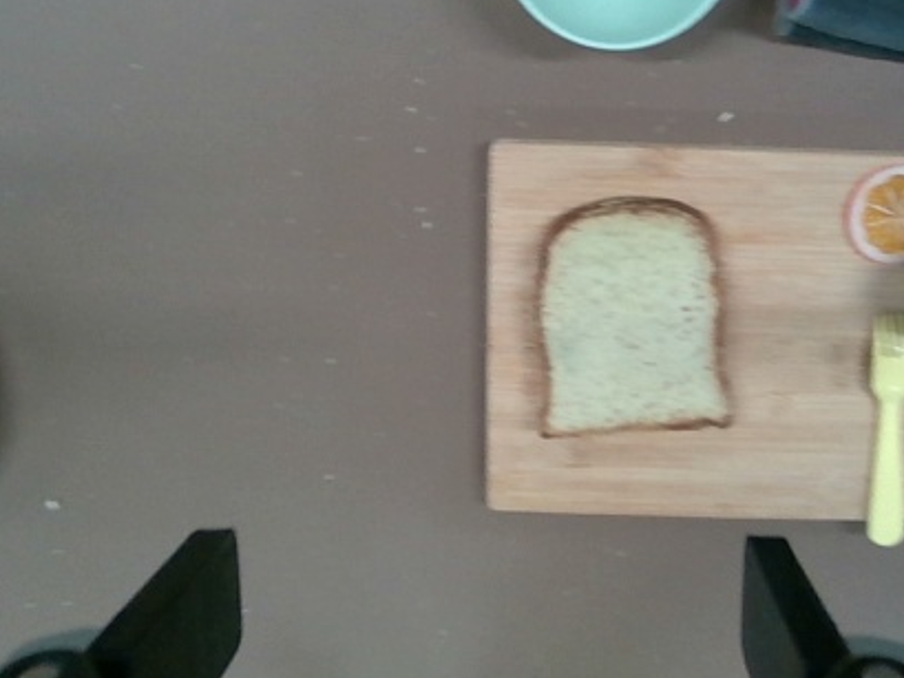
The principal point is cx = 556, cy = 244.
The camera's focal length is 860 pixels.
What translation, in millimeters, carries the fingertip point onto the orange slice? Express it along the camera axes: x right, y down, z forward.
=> [204, -78, 322]
